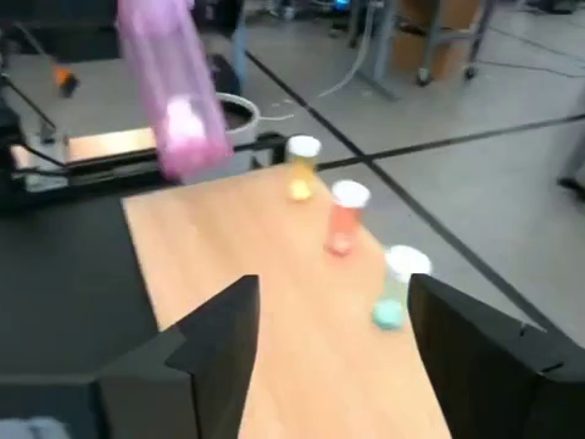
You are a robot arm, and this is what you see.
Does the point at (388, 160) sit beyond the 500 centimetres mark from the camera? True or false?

false

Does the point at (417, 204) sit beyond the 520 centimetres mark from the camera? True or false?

false

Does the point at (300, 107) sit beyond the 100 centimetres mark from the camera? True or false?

true

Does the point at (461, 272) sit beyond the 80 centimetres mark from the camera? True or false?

true

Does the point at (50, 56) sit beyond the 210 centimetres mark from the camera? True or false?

true

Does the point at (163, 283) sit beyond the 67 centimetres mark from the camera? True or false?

false

